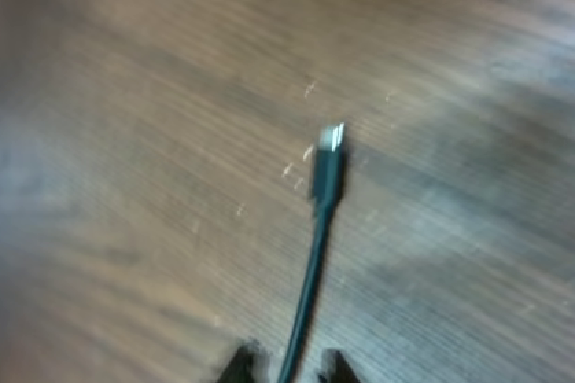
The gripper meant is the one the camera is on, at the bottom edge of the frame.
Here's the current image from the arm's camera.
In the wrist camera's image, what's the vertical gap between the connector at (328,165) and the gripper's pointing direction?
up 1.8 centimetres
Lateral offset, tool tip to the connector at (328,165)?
right 1.0 centimetres
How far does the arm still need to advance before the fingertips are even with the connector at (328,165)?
7.9 centimetres
